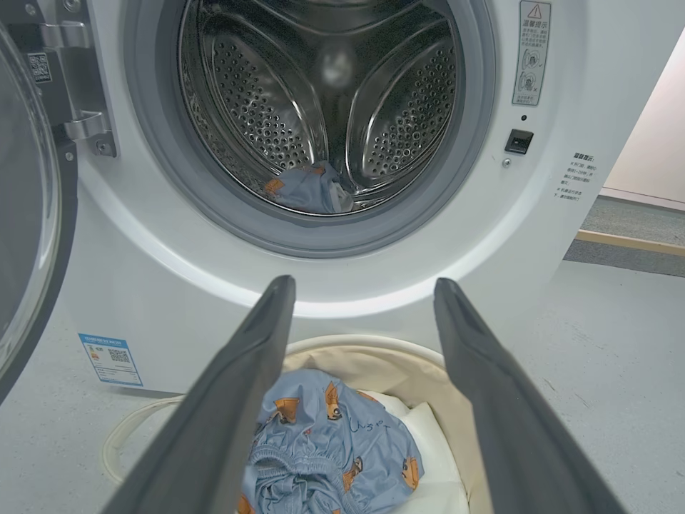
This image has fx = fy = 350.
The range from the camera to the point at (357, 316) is 0.440 m.
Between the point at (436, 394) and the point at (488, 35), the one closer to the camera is the point at (488, 35).
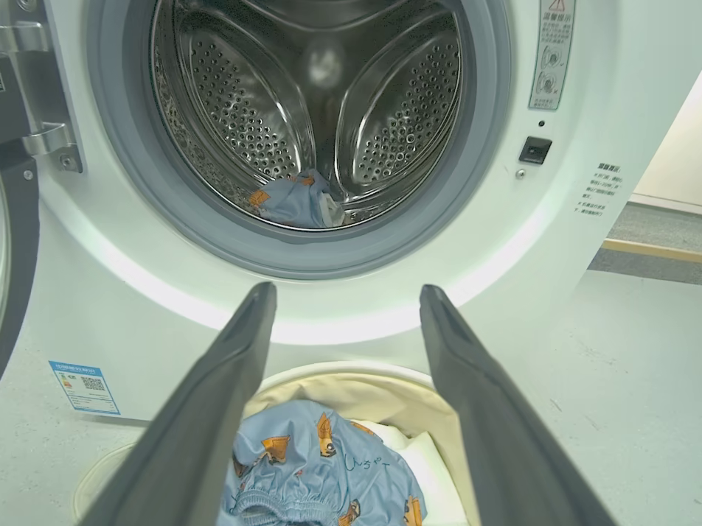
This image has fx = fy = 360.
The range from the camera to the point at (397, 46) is 0.564 m.
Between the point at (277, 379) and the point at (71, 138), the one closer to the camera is the point at (71, 138).
